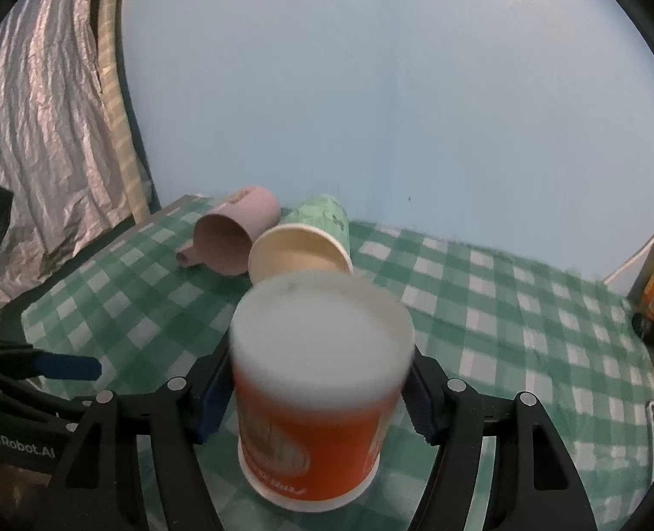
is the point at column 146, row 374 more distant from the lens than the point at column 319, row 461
yes
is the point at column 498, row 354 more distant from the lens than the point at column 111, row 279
no
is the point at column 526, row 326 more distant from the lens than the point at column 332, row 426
yes
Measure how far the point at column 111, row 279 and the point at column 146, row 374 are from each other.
17.1 centimeters
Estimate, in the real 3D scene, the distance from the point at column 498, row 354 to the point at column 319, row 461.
20.1 centimeters
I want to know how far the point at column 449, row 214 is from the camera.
33.1 centimeters
